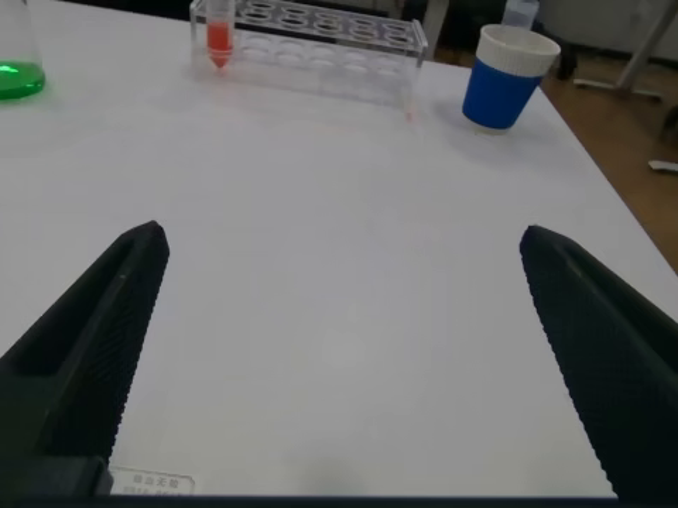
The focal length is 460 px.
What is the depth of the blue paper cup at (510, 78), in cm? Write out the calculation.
Actual size ≈ 10.2 cm
Edge pixels: (498, 129), (523, 30)
Size in pixels = √((523 − 498)² + (129 − 30)²) = 102 px
Depth = focal length × actual size ÷ size in pixels = 460 × 10.2 ÷ 102 = 46.0 cm
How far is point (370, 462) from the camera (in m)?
0.228
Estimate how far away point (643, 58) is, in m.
2.576
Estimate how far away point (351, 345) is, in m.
0.277
